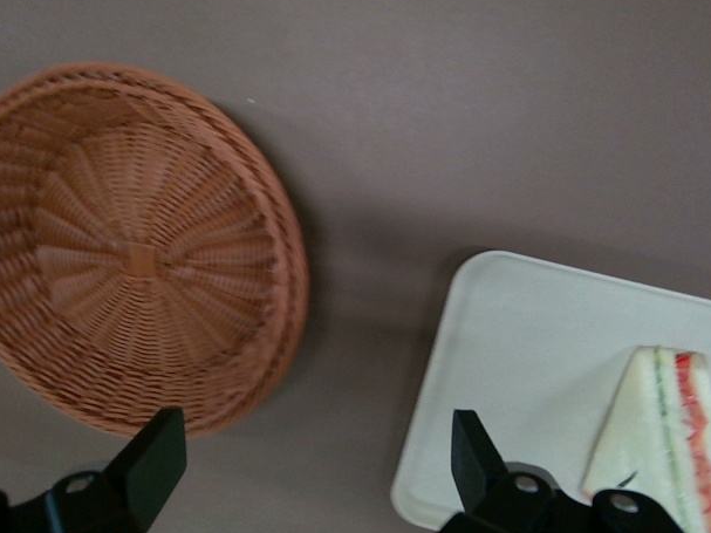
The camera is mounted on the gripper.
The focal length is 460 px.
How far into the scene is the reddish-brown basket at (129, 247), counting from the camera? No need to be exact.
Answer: approx. 38 centimetres
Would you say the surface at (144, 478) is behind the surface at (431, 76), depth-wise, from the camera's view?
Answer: no
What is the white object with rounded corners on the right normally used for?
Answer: It is normally used for holding, serving or carrying food and other items.
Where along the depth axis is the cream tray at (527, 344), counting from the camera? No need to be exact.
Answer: approx. 37 centimetres
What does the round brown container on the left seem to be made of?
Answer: Woven wicker or rattan
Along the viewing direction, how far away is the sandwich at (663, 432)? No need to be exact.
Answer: approx. 32 centimetres
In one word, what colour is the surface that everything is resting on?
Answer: Grey
